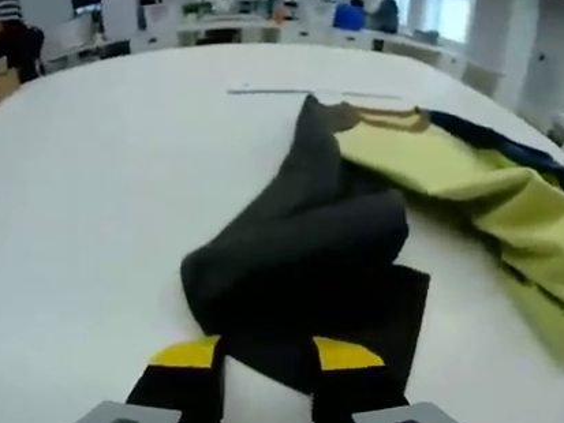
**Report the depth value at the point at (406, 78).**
Along the camera's viewing axis, the point at (406, 78) is 607 mm out.

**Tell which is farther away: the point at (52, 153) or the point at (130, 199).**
Between the point at (52, 153) and the point at (130, 199), the greater distance from the camera belongs to the point at (52, 153).

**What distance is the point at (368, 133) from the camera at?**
Seen from the camera, the point at (368, 133) lies at a depth of 305 mm.

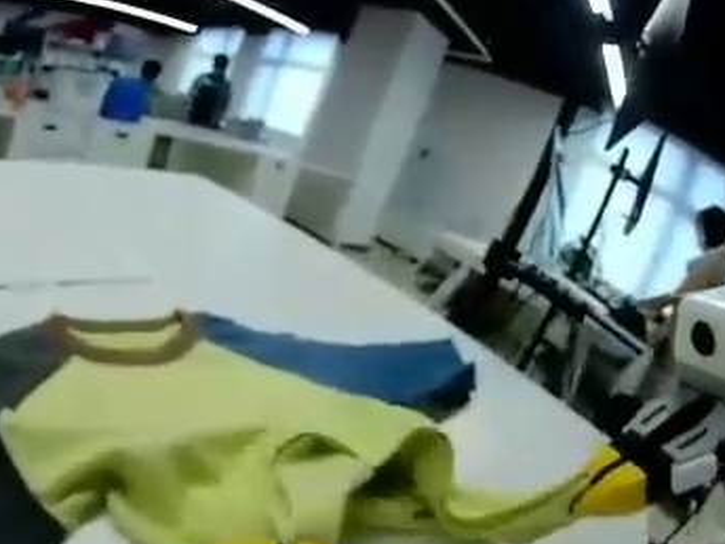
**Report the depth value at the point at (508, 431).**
Along the camera's viewing axis, the point at (508, 431) is 456 mm out.

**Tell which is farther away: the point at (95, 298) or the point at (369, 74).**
Between the point at (95, 298) and the point at (369, 74), the greater distance from the camera belongs to the point at (369, 74).

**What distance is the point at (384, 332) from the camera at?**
Seen from the camera, the point at (384, 332) lies at a depth of 571 mm.

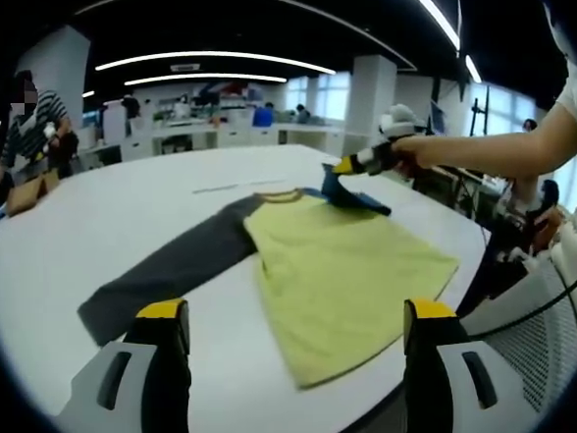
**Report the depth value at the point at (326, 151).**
Along the camera's viewing axis, the point at (326, 151) is 3170 mm out.

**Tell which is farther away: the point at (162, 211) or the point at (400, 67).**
Between the point at (162, 211) and the point at (400, 67), the greater distance from the camera belongs to the point at (400, 67).

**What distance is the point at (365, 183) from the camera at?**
Seen from the camera, the point at (365, 183) lies at a depth of 701 mm.

